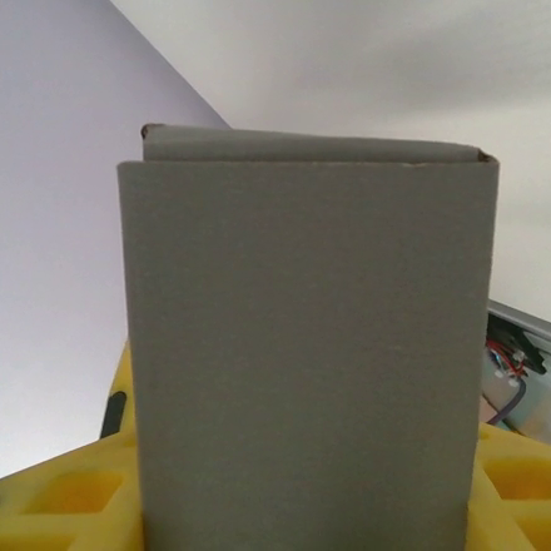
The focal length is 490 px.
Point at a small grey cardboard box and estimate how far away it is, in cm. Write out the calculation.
Position in the image: (308, 272)
Opposite edges: (131, 337), (479, 357)
Size in pixels = √((479 − 131)² + (357 − 337)²) = 349 px
Physical size ≈ 4.2 cm
Depth = focal length × physical size / size in pixels = 490 × 4.2 / 349 = 5.9 cm
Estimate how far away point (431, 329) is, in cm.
5.8
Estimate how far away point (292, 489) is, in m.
0.060
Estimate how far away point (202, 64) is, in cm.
50.3
